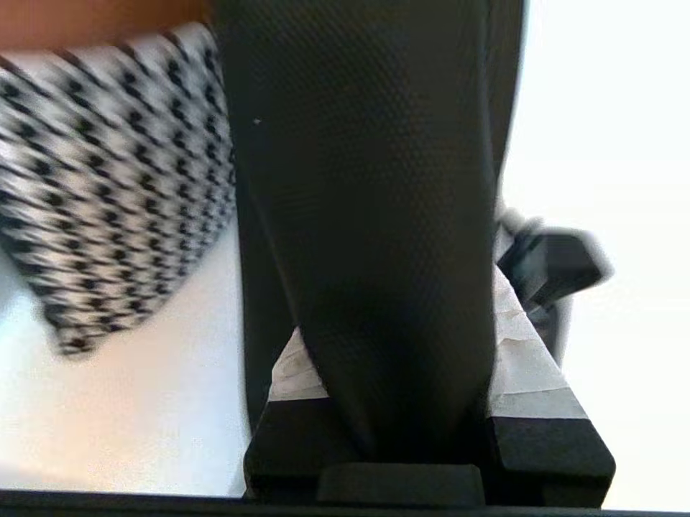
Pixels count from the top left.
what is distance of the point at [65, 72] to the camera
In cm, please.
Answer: It's roughly 19.8 cm from the lens.
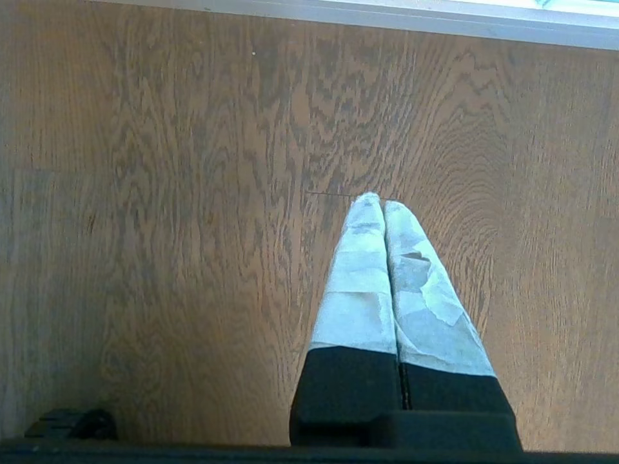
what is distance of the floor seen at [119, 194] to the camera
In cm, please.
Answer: It's roughly 55.7 cm from the lens.
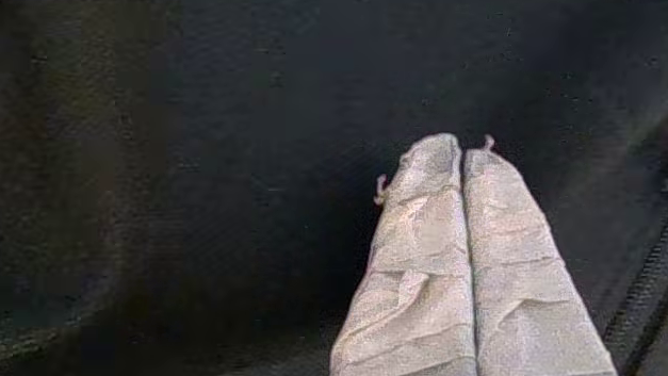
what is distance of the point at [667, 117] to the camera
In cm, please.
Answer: It's roughly 19.3 cm from the lens.
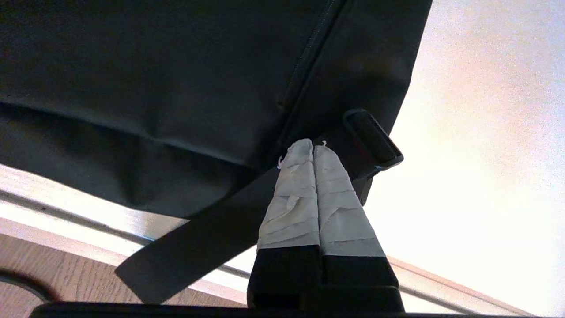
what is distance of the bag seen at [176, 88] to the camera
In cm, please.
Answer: It's roughly 20.0 cm from the lens.
